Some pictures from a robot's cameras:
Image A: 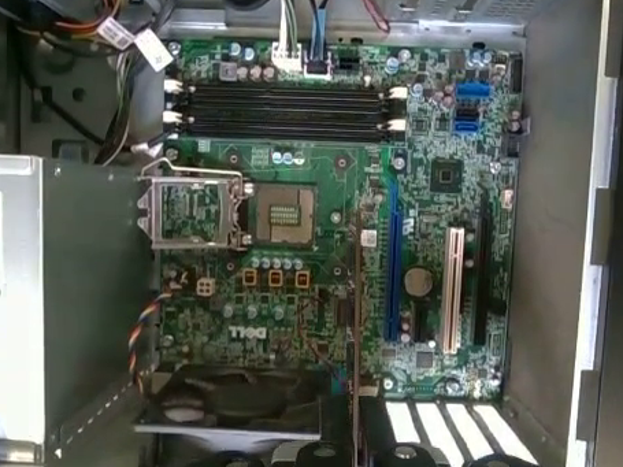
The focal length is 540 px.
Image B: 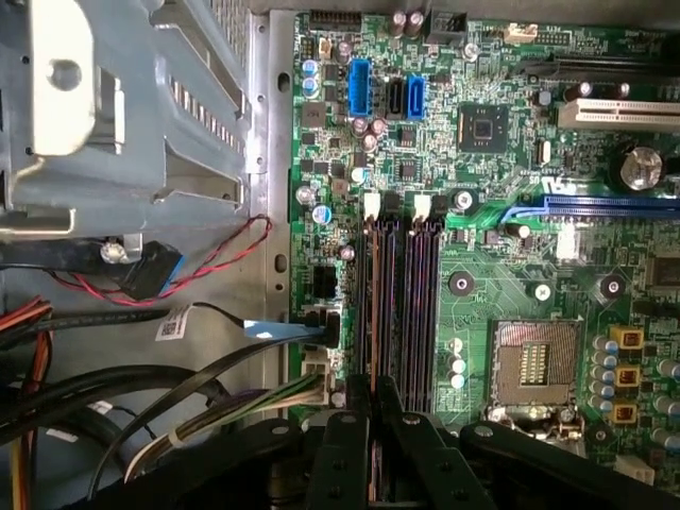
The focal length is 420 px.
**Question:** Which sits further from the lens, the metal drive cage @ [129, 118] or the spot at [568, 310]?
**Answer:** The spot at [568, 310]

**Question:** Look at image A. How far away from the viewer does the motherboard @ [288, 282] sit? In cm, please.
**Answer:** 37.9 centimetres

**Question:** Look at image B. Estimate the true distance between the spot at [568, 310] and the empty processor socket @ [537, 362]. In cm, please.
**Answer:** 2.9 centimetres

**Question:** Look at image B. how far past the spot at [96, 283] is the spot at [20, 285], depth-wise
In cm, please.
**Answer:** 4.8 centimetres

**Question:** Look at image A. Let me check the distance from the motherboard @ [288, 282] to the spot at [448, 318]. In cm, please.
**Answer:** 11.2 centimetres

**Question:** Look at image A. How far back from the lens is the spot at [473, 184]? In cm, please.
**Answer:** 37.1 centimetres

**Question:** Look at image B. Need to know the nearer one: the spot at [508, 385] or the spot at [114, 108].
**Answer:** The spot at [114, 108]

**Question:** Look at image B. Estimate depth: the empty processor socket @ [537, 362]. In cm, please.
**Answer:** 20.2 centimetres

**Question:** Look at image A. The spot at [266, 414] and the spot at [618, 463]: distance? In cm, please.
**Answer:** 15.7 centimetres

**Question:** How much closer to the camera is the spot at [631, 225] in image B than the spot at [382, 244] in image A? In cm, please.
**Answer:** 17.6 centimetres

